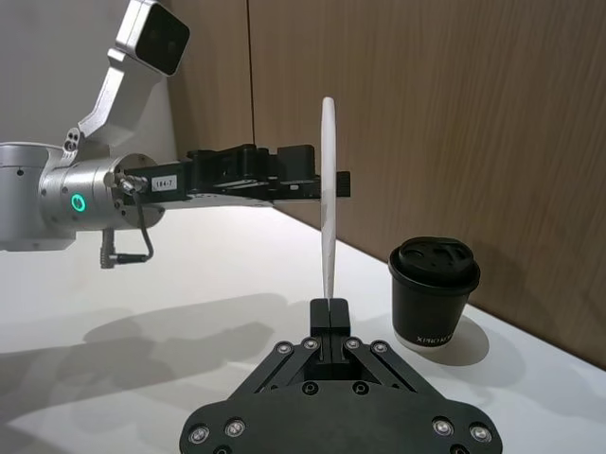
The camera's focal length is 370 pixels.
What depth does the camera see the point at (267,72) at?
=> 63.0 centimeters
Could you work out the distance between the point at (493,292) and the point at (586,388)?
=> 12.7 centimeters
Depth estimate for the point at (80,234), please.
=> 64.1 centimeters
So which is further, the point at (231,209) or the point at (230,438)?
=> The point at (231,209)
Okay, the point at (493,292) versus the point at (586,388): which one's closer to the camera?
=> The point at (586,388)
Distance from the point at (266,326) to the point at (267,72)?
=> 42.7 centimeters
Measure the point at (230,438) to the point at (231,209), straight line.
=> 65.1 centimeters
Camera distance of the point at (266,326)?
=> 43.7 centimeters
